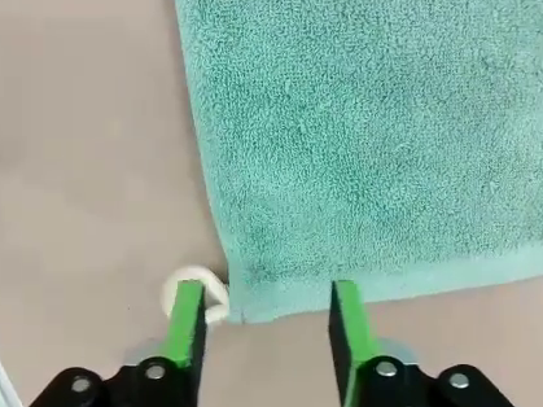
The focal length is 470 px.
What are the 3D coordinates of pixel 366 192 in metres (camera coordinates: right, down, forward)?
(0.037, -0.004, 0.182)

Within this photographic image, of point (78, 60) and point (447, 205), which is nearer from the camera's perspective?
point (78, 60)

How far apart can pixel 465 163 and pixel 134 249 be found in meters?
0.140

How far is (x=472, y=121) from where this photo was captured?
17.3 centimetres

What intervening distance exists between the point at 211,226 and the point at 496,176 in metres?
0.120

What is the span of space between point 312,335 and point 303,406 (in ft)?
0.152

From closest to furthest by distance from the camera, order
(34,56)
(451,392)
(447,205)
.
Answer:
(451,392) → (34,56) → (447,205)

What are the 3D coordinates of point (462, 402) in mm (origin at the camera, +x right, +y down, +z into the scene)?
(41, 43, 91)

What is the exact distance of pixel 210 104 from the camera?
6.65 inches

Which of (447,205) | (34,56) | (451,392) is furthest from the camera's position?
(447,205)

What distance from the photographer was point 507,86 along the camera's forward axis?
0.168 meters

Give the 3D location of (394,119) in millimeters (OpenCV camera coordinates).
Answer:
(47, -31, 172)

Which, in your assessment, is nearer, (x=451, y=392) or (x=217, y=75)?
(x=451, y=392)

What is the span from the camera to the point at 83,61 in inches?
6.35

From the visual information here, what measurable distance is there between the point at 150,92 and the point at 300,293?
0.102m

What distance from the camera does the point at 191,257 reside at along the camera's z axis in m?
0.191

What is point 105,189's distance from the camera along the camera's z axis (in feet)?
0.590

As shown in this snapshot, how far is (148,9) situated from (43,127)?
0.062 metres

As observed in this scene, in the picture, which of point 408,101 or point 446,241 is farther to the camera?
point 446,241

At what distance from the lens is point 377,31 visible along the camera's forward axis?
16.0cm

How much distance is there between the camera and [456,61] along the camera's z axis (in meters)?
0.165

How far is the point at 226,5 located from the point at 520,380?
0.239m

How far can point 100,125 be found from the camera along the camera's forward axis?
0.559 ft
